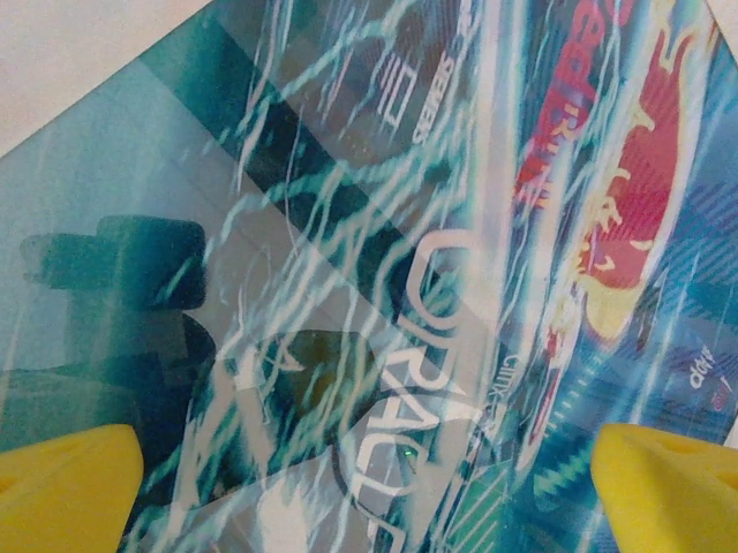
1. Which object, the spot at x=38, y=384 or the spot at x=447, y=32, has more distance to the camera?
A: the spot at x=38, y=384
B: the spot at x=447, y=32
B
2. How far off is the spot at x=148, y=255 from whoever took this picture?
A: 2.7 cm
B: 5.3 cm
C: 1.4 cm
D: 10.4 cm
D
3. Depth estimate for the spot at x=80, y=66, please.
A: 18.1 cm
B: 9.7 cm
B
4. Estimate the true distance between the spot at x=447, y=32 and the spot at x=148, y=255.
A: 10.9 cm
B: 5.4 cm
A
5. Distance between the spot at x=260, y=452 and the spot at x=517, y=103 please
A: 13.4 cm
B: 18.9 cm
A
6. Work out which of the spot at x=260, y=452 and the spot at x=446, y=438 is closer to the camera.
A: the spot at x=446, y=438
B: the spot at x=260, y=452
B
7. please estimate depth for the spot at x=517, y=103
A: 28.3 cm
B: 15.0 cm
B
